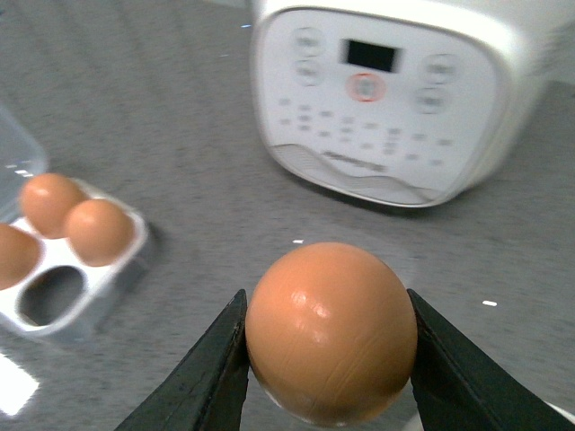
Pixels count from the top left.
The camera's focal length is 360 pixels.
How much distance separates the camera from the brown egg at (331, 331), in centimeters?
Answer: It's 7.3cm away.
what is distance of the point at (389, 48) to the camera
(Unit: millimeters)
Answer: Looks like 174mm.
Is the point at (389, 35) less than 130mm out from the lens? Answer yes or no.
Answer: No.
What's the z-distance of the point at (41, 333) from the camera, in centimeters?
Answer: 21.1cm or so.
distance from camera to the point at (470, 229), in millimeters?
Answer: 277mm from the camera.
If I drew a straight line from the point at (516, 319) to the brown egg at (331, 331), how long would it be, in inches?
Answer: Just about 8.5in.
